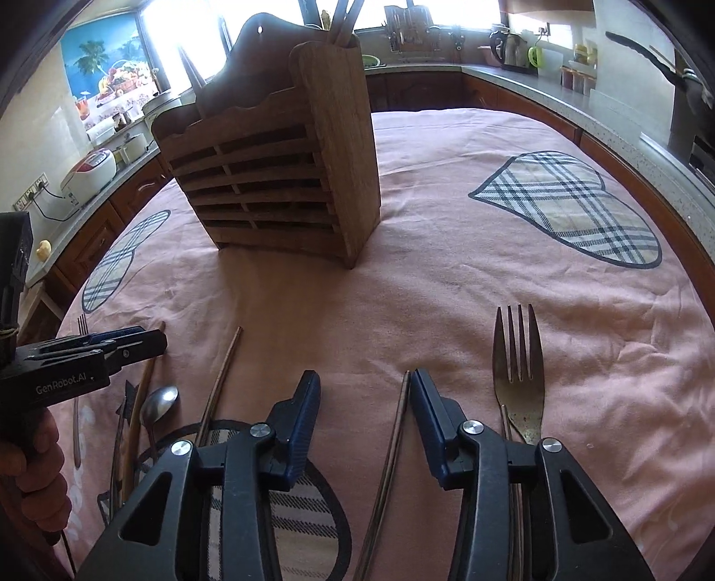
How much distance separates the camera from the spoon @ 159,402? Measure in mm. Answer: 133 mm
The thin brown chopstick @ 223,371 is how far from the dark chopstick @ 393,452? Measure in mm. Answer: 105 mm
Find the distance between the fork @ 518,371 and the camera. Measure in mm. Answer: 115 mm
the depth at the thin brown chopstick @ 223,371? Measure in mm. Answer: 143 mm
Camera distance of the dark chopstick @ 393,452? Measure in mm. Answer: 106 mm
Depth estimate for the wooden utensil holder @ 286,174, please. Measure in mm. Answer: 137 mm
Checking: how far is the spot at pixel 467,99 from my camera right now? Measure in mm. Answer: 915 mm
